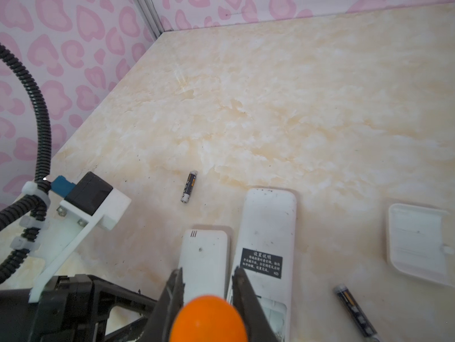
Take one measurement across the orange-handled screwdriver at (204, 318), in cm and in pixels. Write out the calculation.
Real size: about 2.2 cm
Edges: (175, 318), (241, 318)
Apparent size = 241 - 175 = 66 px
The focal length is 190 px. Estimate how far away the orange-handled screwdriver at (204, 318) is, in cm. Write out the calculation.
Distance from the camera = focal length * real size / apparent size = 190 * 2.2 / 66 = 6.3 cm
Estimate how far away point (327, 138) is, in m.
0.234
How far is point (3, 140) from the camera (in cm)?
44.4
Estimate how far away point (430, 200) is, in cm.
17.0
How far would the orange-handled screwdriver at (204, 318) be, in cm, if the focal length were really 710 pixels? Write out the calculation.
Distance from the camera = focal length * real size / apparent size = 710 * 2.2 / 66 = 23.7 cm
